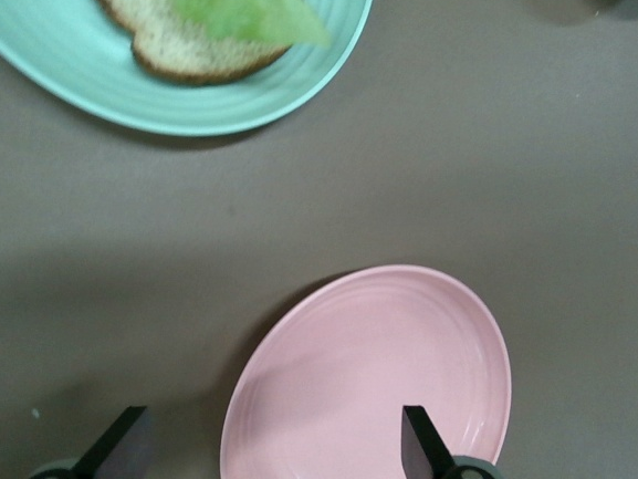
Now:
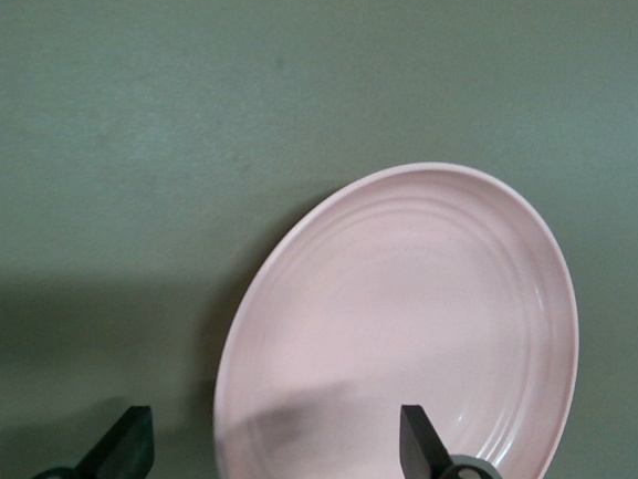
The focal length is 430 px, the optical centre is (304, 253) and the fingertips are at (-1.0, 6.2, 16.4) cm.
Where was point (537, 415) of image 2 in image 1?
[486, 419]
